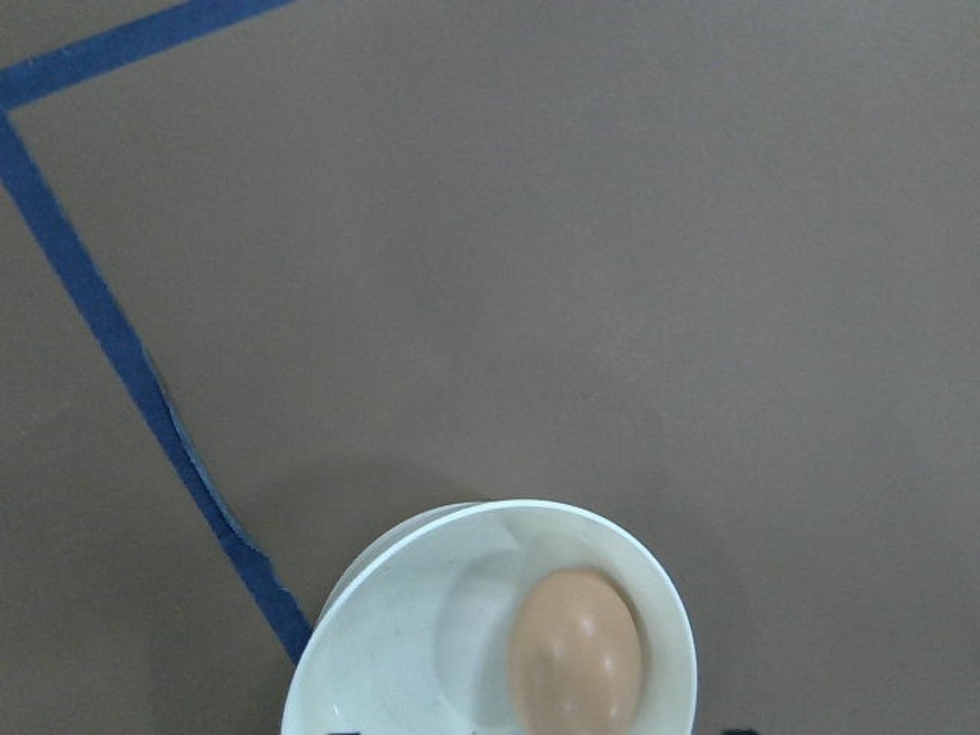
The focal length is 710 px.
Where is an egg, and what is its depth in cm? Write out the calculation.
Position in the image: (562, 616)
Opposite edges: (509, 651), (640, 651)
Apparent size = 640 - 509 = 131 px
Real size ≈ 4.4 cm
Depth = focal length * real size / apparent size = 710 * 4.4 / 131 = 23.8 cm
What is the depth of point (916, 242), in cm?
28.9
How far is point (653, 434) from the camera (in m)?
0.260
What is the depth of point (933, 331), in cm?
29.4
